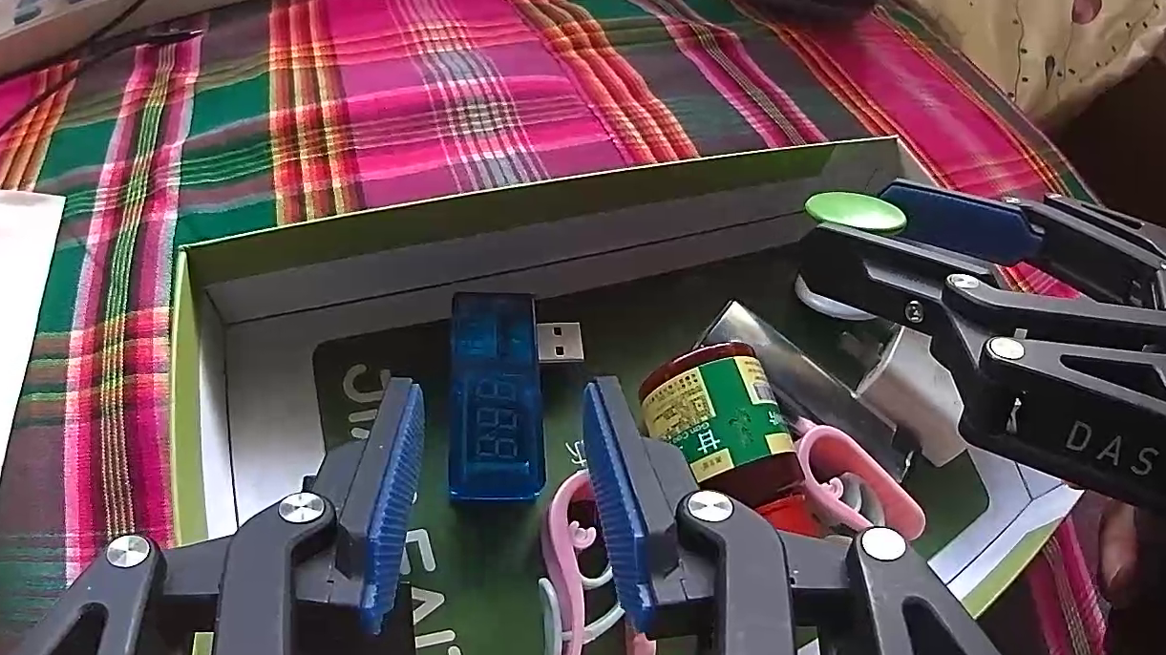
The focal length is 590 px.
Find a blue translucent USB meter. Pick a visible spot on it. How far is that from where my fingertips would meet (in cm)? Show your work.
Where the fingertips would meet: pixel (496, 397), depth: about 13.1 cm
Blue translucent USB meter: pixel (497, 459), depth: about 12.6 cm
Forward = object depth - fingertip depth = 12.6 - 13.1 = -0.5 cm
Right of the fingertips: about 0.0 cm
Down from the fingertips: about 1.4 cm
Total distance = sqrt(forward^2 + right^2 + down^2) = sqrt((-0.5)^2 + 0.0^2 + 1.4^2) = 1.5 cm
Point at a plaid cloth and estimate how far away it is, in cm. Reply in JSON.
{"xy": [480, 50], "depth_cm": 26.1}
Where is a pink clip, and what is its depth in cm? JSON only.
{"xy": [825, 454], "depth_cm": 12.7}
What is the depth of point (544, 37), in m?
0.27
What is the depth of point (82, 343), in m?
0.15
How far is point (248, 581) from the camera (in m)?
0.06
